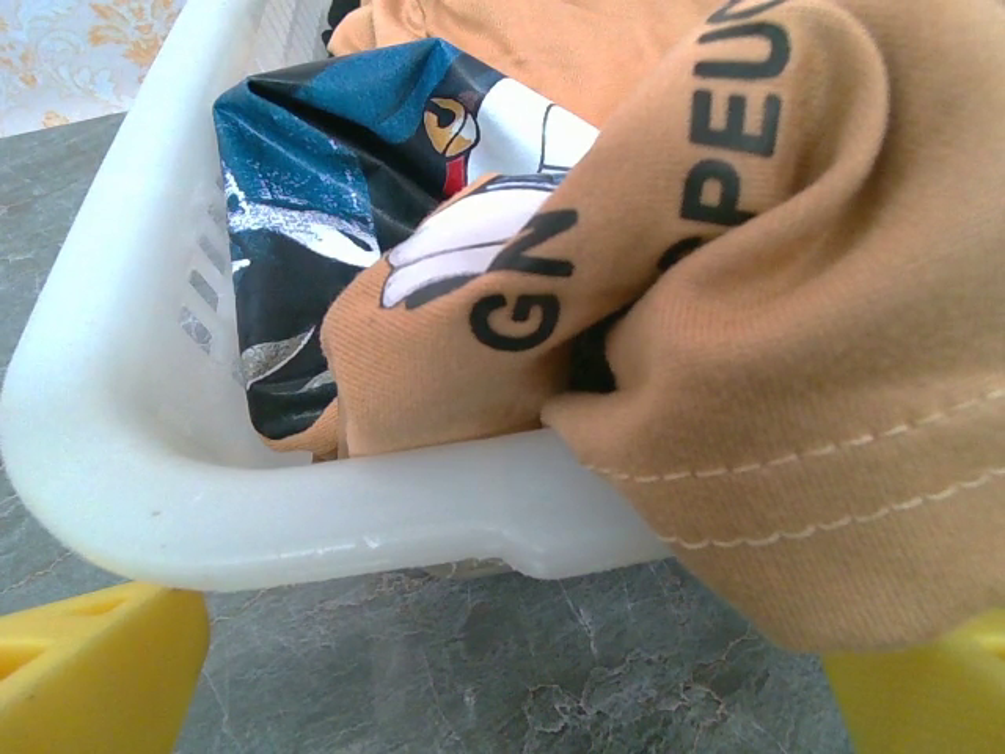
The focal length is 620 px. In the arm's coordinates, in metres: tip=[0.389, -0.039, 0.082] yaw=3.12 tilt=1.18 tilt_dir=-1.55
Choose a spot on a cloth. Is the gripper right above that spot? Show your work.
Cloth: at (776, 223)
Going straight down, the gripper lands at: (511, 602)
Error right in the image: about 0.028 m
Error up in the image: about 0.009 m
Image right, in the arm's axes = (cos(yaw), sin(yaw)) = (cos(3.12), sin(3.12)) = (-1.000, 0.022)
Image up, in the arm's axes = (-sin(yaw), cos(yaw)) = (-0.022, -1.000)
Move = error right * image right + error up * image up = 0.028 * (-1.000, 0.022) + 0.009 * (-0.022, -1.000) = (-0.028, -0.008) m
Target = tip + move = (0.389, -0.039) + (-0.028, -0.008) = (0.361, -0.047) m
Length of the move = sqrt((-0.028)^2 + (-0.008)^2) = 0.029 m
Lined up (within 0.02 m)? 0.029 >= 0.02, so no
